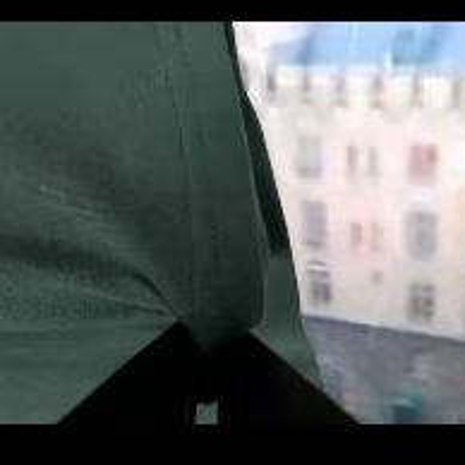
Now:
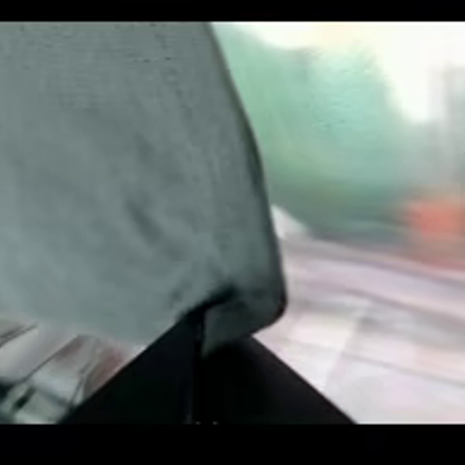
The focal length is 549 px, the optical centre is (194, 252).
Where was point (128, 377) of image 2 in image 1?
on the gripper
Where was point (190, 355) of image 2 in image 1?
on the gripper
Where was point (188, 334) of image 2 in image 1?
on the gripper
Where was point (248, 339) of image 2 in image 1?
on the gripper
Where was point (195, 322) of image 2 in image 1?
on the gripper
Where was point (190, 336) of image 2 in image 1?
on the gripper
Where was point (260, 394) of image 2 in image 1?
on the gripper
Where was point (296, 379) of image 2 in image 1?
on the gripper
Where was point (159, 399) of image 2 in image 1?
on the gripper
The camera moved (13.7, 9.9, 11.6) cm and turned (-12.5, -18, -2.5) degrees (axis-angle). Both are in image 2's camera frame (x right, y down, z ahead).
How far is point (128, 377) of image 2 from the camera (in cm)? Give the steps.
Match in image 1: it moves with the camera, so can't triangulate
Depth ~ 11.8 cm
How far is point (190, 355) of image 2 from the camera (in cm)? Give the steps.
Match in image 1: it moves with the camera, so can't triangulate
Depth ~ 13.1 cm
